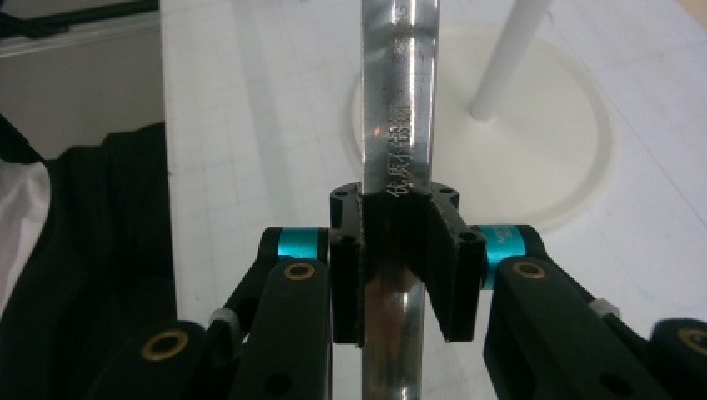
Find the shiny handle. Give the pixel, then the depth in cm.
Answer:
[401,125], 9.3 cm

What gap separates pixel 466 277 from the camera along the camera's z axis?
76 millimetres

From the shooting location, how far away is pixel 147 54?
1.238 meters

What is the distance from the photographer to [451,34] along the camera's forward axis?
12.97 inches

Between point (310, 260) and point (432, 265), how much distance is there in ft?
0.114

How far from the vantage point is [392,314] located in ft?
0.333

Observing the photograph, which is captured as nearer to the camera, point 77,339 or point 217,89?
point 217,89

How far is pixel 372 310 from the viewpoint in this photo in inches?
3.99

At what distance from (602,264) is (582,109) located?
125 millimetres

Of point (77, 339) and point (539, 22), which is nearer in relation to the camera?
point (539, 22)

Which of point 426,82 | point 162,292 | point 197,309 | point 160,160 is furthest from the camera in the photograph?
point 160,160

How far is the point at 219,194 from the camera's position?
0.913 feet

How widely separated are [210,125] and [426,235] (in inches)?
10.33

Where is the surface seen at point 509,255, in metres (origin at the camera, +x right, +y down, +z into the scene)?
(0.034, 0.012, 0.078)

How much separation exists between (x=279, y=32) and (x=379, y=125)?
309 mm

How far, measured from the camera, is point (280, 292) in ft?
0.206

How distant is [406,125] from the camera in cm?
9.3

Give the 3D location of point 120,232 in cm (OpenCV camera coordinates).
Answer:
(-26.4, 3.8, 40.9)
